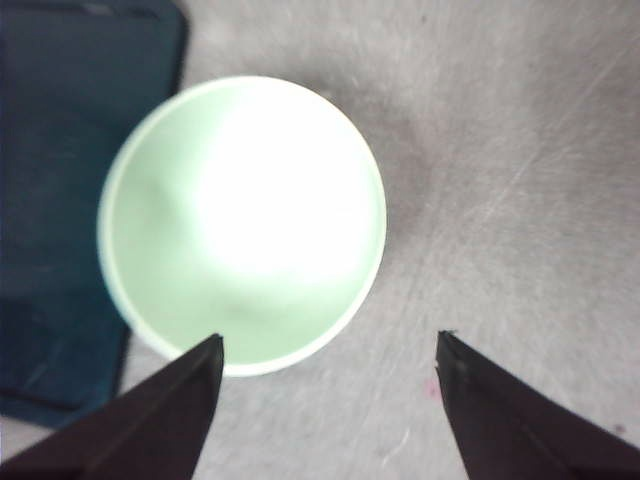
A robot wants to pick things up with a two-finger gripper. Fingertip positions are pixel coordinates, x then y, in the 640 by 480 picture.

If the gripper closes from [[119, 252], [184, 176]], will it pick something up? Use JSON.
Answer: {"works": false, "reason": "slips"}

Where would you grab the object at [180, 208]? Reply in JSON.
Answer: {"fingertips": [[289, 173], [316, 64]]}

